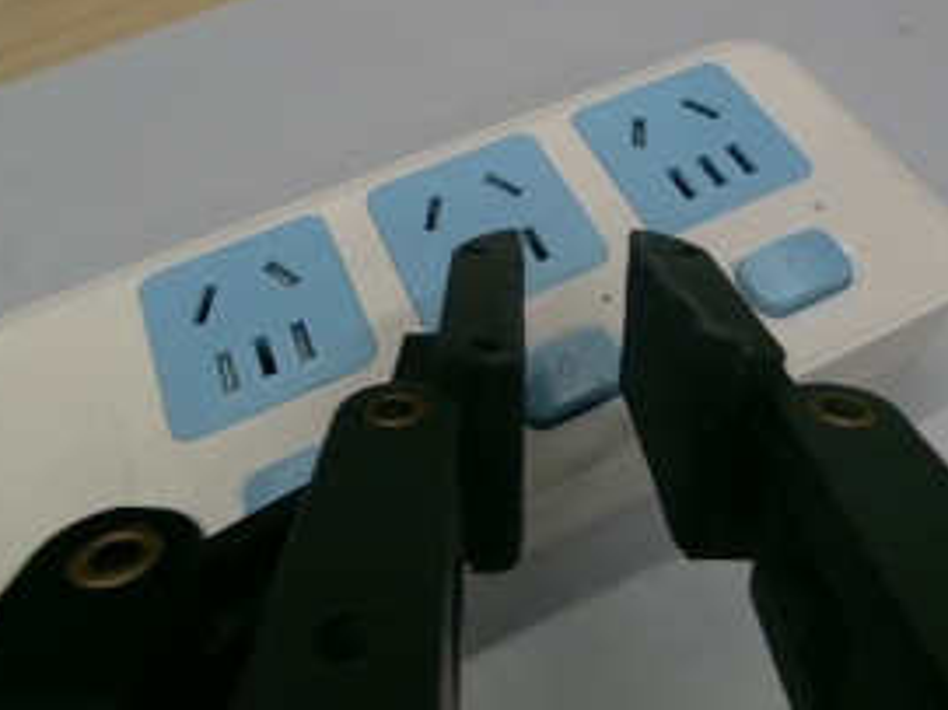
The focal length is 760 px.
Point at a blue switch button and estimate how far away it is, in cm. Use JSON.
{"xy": [795, 271], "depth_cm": 12.3}
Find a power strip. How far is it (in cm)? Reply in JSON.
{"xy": [152, 389], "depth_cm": 12.0}
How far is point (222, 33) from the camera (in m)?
0.214
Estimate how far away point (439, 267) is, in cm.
12.9
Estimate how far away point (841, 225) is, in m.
0.129
